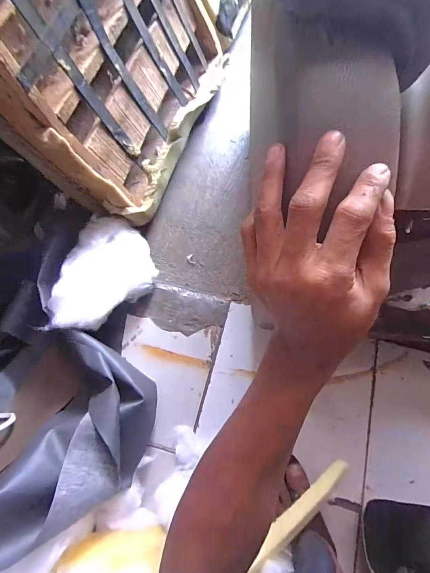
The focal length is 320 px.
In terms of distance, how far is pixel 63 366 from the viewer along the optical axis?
2.104 ft

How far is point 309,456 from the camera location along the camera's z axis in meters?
0.581

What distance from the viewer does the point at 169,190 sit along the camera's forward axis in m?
0.764

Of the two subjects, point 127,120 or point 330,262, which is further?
point 127,120

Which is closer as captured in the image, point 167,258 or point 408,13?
point 408,13

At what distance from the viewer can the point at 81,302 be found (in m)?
0.591

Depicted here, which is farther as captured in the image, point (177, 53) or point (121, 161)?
point (177, 53)

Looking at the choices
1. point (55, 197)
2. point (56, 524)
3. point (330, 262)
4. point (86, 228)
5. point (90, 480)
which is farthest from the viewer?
point (55, 197)

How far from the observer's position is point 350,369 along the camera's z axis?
0.621 m

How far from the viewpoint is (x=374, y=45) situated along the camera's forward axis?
0.699 feet

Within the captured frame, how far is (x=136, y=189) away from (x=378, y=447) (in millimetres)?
706

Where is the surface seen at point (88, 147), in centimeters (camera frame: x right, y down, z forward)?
(-22.9, -25.1, 56.6)

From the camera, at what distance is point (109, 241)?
0.643 meters

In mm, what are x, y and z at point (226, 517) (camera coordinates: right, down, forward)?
(9, 184, 259)

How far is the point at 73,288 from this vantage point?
590 millimetres

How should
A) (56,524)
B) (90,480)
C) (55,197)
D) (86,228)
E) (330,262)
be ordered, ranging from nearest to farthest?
(330,262) → (56,524) → (90,480) → (86,228) → (55,197)

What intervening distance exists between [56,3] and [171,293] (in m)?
0.537

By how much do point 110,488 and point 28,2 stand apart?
682 millimetres

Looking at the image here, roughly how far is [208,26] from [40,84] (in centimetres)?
49.9

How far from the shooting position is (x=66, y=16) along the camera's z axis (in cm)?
53.6

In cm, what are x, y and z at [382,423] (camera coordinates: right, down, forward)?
(29.7, 24.3, 57.9)

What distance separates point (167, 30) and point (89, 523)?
93.7 centimetres

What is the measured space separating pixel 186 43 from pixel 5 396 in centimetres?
86.2
